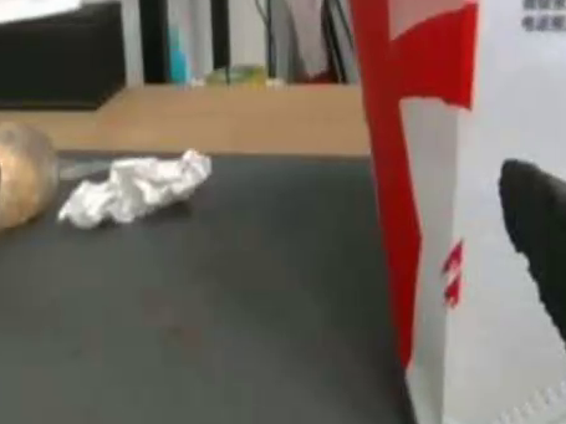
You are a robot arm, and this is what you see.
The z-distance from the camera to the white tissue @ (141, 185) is 51 cm.
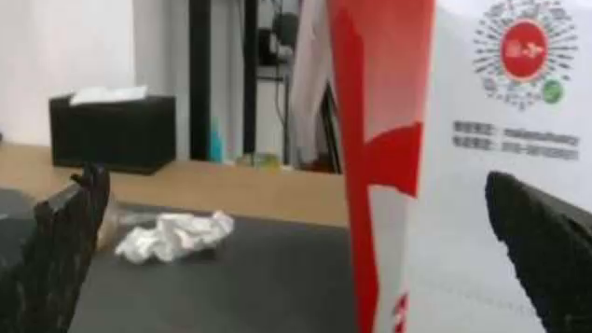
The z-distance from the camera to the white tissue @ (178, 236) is 50 cm.
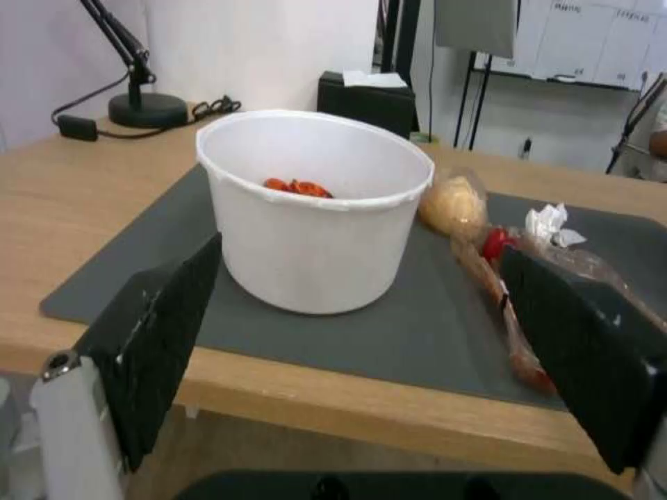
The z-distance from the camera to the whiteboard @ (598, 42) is 246 cm.
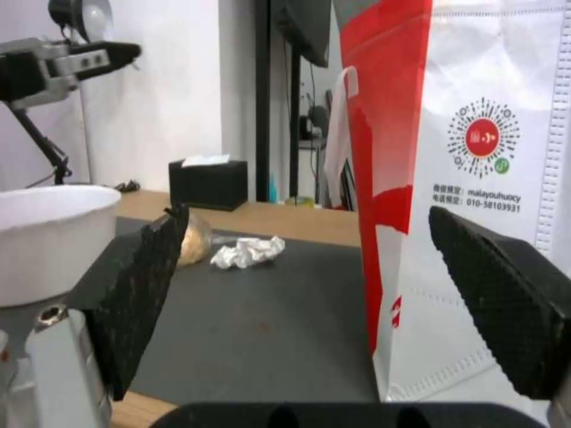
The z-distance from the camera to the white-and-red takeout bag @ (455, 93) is 21 cm.
